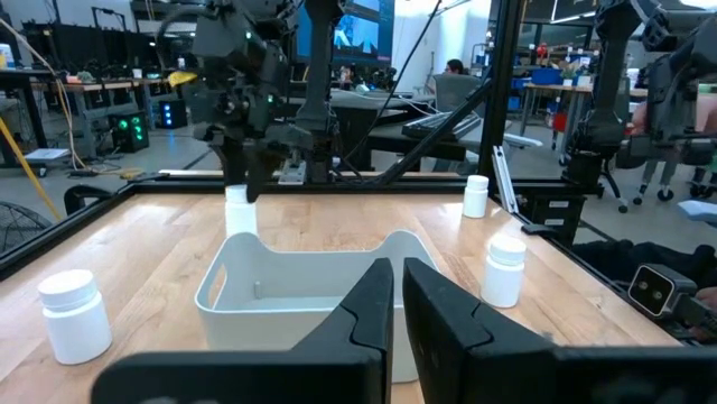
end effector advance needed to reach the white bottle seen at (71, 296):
15.2 cm
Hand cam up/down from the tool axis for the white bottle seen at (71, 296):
down
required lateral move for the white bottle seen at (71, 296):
left
